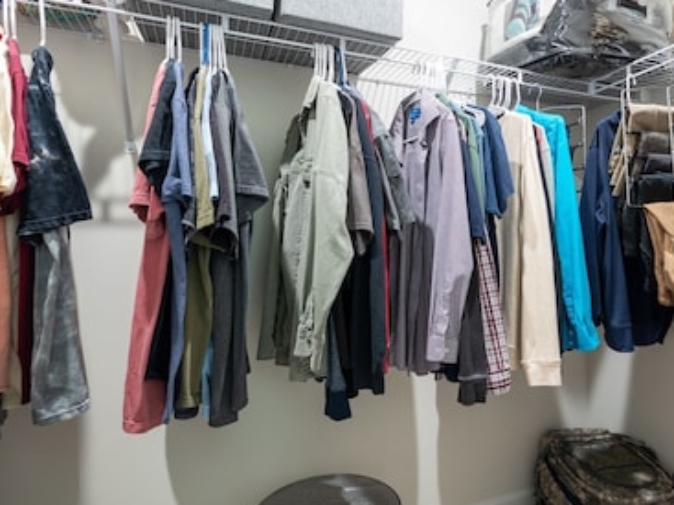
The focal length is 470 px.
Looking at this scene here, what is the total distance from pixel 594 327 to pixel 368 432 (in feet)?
3.06

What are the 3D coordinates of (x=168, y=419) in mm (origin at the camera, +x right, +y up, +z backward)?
(-367, -378, -1154)

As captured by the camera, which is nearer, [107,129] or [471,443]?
[107,129]

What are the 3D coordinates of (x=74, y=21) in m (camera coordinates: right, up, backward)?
(-0.71, 0.65, -1.45)

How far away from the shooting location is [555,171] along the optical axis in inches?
55.2

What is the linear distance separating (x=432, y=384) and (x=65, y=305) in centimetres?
128

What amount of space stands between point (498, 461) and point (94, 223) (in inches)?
70.3

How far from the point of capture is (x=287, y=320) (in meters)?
1.44

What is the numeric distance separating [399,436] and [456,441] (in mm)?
264

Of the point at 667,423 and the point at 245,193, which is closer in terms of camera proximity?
the point at 245,193

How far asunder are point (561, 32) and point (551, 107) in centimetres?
48

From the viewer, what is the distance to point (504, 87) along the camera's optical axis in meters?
1.73

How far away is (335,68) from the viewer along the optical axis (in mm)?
1424

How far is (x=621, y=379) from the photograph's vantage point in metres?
1.90

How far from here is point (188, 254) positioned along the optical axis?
120cm

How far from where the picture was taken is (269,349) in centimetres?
148

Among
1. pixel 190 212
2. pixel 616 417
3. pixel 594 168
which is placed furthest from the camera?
pixel 616 417

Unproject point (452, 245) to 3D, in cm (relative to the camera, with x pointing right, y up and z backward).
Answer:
(31, 2, -121)

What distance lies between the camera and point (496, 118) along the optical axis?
54.7 inches

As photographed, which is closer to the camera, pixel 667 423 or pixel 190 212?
pixel 190 212

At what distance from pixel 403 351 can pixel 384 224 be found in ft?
1.11

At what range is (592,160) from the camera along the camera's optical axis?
58.2 inches

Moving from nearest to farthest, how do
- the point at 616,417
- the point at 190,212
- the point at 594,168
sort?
the point at 190,212
the point at 594,168
the point at 616,417
